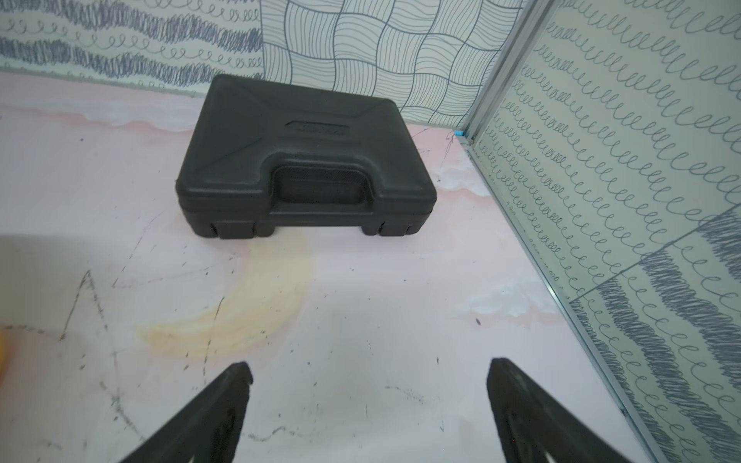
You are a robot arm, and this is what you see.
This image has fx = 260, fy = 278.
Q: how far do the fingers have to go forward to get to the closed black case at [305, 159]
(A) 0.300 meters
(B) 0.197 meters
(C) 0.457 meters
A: (B)
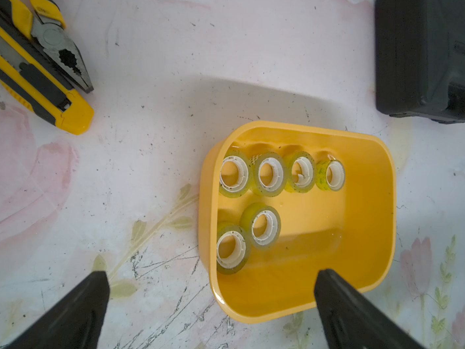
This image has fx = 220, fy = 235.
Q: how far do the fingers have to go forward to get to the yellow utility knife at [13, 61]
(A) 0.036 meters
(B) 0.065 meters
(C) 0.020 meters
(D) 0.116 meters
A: (D)
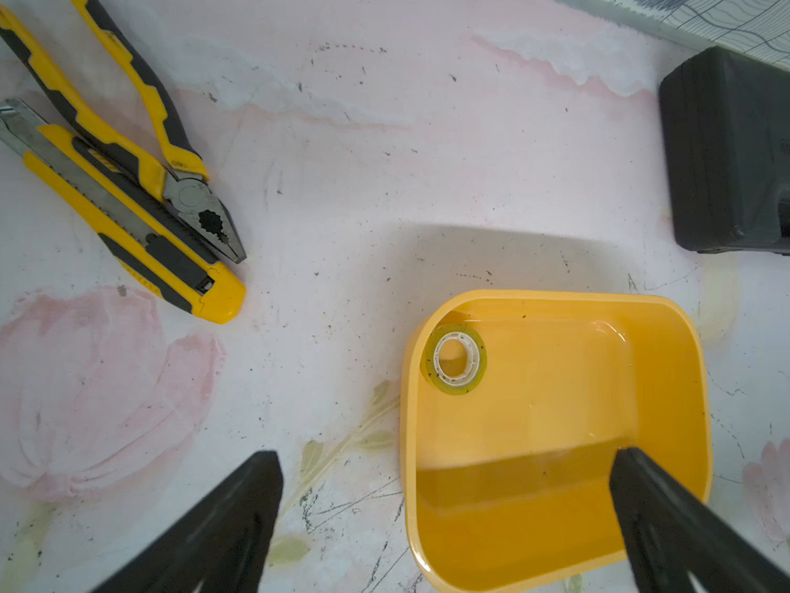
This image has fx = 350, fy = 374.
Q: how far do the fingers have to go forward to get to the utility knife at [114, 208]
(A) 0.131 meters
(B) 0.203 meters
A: (A)
